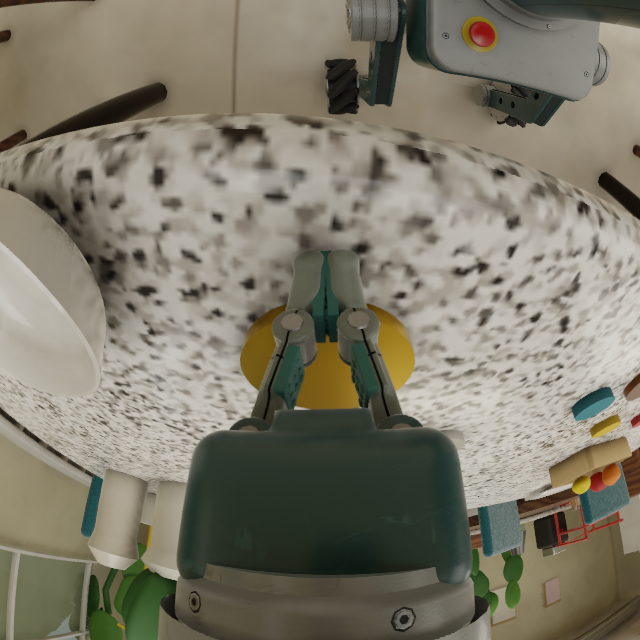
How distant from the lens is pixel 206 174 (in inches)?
3.88

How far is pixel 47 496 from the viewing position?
1581 millimetres

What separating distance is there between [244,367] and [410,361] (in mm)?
88

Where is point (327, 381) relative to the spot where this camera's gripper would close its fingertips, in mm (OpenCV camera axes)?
(2, 48, 57)

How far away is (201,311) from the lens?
0.486 ft

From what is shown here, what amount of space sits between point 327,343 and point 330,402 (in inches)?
2.41

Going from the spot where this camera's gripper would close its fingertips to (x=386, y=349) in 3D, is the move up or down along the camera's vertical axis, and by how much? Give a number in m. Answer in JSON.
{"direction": "down", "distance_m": 0.028}

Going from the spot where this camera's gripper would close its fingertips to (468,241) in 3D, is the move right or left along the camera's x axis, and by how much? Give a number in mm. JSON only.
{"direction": "right", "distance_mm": 57}

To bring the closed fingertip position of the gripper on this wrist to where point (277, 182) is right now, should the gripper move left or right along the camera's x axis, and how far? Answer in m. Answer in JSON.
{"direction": "left", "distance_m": 0.017}

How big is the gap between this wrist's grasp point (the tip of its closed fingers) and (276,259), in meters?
0.02

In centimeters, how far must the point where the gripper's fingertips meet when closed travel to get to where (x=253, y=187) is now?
4.4

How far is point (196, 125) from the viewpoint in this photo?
96 millimetres

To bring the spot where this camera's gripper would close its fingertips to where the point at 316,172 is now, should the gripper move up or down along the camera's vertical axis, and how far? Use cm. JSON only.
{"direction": "up", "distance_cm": 3.6}

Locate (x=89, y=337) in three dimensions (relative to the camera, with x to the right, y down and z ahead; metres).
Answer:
(-0.086, 0.007, 0.097)

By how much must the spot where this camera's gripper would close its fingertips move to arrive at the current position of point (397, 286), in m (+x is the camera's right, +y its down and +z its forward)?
(0.031, 0.000, 0.015)

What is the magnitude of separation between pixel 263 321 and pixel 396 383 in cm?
8.5

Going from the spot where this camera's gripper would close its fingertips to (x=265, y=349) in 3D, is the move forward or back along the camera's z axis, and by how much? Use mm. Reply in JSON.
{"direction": "forward", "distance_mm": 35}

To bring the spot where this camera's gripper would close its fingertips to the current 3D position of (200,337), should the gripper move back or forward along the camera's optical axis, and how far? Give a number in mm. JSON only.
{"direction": "forward", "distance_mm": 44}

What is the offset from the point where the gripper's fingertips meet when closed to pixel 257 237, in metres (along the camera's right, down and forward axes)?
(-0.026, -0.017, -0.002)

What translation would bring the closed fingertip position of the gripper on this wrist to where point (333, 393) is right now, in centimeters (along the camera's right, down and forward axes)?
(0.6, 5.8, 6.8)
